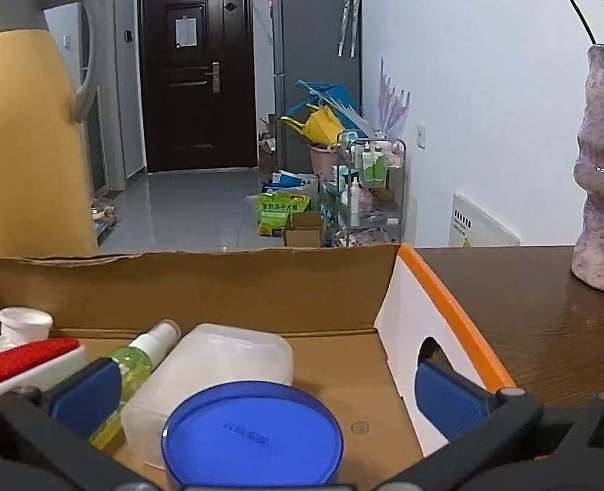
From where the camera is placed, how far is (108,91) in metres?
3.561

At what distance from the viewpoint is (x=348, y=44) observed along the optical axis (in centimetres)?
269.6

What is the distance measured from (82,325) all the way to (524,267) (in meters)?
0.433

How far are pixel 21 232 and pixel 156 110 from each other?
4419 mm

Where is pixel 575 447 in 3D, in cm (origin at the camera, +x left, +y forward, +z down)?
(-4.9, 6.4, 3.5)

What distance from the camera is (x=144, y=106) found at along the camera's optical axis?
432.8 cm

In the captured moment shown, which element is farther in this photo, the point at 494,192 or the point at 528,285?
the point at 494,192

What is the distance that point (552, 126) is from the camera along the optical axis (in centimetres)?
83.8

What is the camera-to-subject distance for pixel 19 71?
0.307 meters

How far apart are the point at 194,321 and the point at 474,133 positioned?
3.825 ft

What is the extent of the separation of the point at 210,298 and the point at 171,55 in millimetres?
4527

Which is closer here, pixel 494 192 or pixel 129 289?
pixel 129 289

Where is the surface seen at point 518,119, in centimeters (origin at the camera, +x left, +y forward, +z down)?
(-53.1, 98.1, -30.6)

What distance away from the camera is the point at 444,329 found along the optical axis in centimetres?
22.6

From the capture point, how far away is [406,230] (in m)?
1.953

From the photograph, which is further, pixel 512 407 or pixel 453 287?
pixel 453 287

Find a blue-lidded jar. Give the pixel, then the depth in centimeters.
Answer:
[253, 434], 15.5 centimeters

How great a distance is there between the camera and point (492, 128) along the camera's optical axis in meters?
1.125

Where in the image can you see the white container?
[220, 374]

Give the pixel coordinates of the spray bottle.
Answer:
(132, 374)
